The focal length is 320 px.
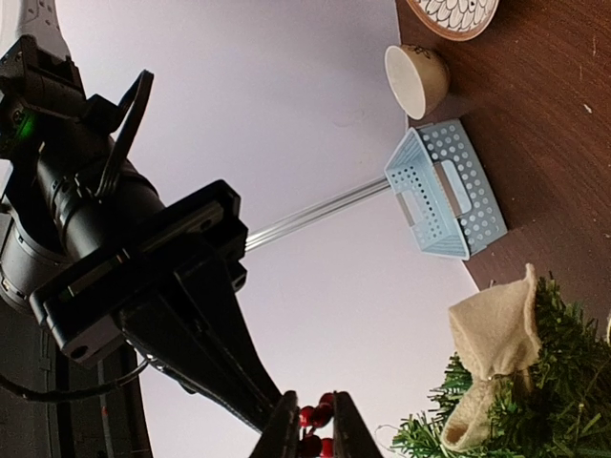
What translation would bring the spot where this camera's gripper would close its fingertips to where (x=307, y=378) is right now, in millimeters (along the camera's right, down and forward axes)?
(-15, 269, 603)

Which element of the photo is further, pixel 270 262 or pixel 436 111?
pixel 270 262

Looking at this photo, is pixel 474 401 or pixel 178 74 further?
pixel 178 74

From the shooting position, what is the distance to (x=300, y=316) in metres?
0.776

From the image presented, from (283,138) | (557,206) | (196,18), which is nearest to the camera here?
(557,206)

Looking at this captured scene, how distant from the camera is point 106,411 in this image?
1.879 metres

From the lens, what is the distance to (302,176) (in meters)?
0.788

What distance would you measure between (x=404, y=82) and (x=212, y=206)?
440mm

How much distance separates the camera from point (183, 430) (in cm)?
69.0

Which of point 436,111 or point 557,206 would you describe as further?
point 436,111

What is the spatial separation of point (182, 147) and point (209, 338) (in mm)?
605

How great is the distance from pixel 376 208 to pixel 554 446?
781 millimetres

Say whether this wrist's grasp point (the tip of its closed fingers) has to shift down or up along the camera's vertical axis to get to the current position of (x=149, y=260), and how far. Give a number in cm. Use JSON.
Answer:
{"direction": "up", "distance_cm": 4.5}

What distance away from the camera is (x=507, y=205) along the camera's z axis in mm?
406

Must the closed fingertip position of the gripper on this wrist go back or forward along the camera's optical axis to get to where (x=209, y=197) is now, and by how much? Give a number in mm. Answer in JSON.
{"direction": "forward", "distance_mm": 42}

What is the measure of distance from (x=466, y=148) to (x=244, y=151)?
17.91 inches

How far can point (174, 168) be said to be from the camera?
65.3cm

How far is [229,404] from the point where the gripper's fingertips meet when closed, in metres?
0.035

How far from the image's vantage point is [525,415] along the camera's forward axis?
11.4 centimetres

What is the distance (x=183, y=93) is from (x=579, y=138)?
601mm

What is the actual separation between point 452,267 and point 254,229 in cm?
54.1

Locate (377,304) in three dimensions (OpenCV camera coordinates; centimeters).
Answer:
(14.9, 15.4, 73.3)

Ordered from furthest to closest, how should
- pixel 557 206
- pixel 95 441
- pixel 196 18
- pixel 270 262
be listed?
pixel 95 441 → pixel 270 262 → pixel 196 18 → pixel 557 206

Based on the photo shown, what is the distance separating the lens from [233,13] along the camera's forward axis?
42.8 centimetres

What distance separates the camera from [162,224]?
11.9 cm

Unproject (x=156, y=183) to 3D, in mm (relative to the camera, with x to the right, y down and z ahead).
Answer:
(-363, -128, 672)

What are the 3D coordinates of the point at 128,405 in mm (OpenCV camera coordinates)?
(-1563, 1397, 2152)
